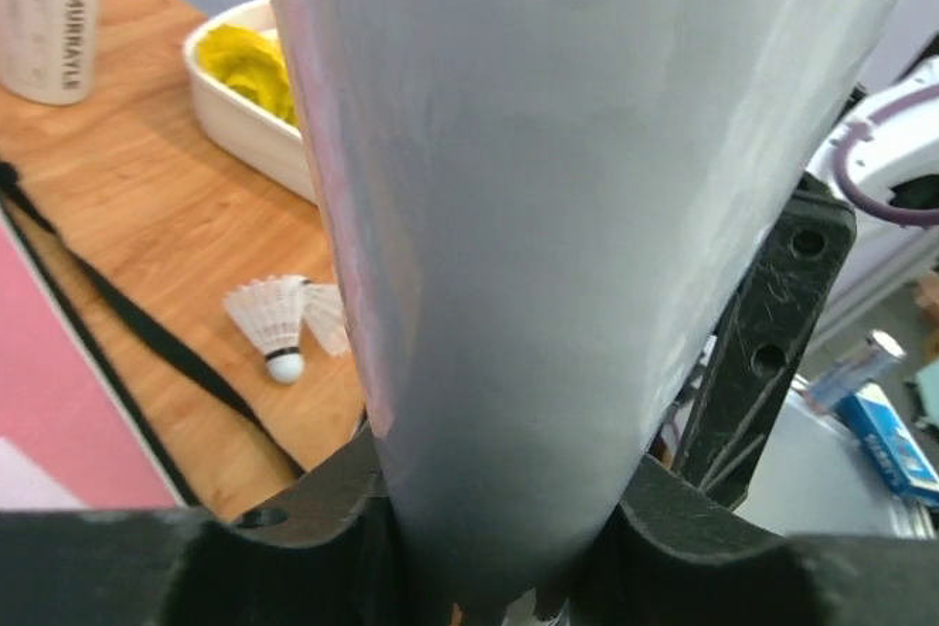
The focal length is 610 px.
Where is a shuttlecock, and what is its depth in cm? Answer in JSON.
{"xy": [322, 296], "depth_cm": 52.1}
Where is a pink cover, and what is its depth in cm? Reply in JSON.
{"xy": [13, 431], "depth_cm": 35.6}
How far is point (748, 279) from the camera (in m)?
0.169
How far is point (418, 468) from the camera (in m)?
0.076
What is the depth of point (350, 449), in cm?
10.0
